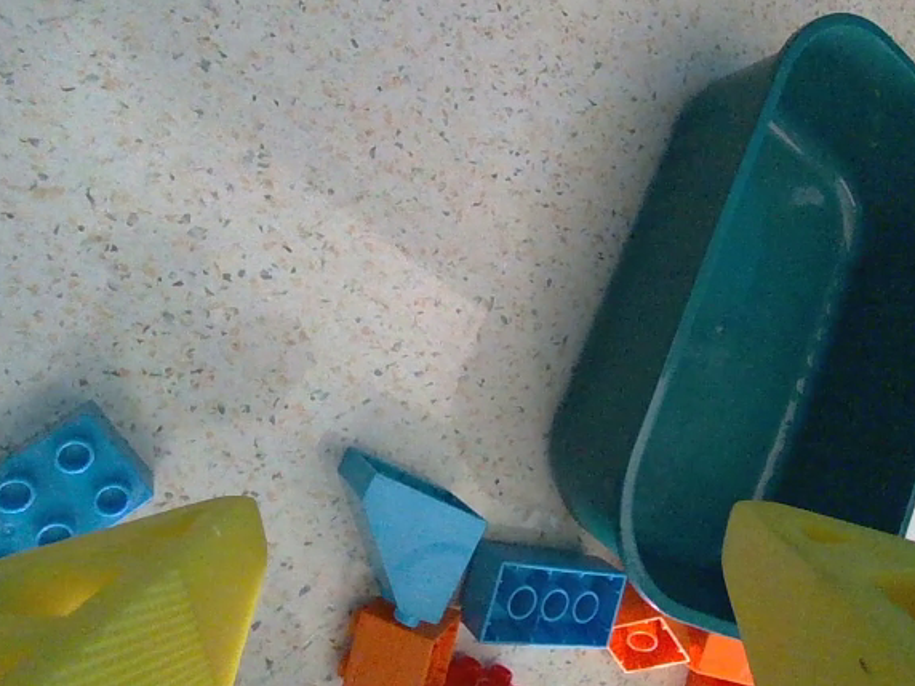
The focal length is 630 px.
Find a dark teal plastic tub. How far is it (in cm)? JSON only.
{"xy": [770, 352], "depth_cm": 32.0}
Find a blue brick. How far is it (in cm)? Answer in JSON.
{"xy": [528, 595], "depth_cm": 24.3}
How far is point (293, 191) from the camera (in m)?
0.212
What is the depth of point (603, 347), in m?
0.255
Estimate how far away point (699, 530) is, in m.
0.301
